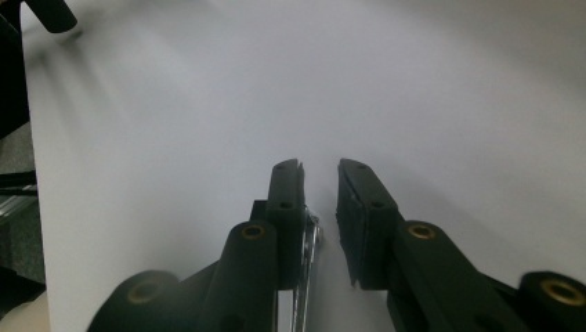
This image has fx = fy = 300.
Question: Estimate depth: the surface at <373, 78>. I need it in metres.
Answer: 0.154

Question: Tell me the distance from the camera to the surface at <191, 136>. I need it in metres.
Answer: 0.168

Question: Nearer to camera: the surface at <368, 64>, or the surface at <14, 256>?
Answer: surface at <368, 64>

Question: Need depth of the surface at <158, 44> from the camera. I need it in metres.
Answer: 0.220

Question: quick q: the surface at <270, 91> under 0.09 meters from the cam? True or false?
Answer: False

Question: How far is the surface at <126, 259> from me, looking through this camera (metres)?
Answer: 0.143

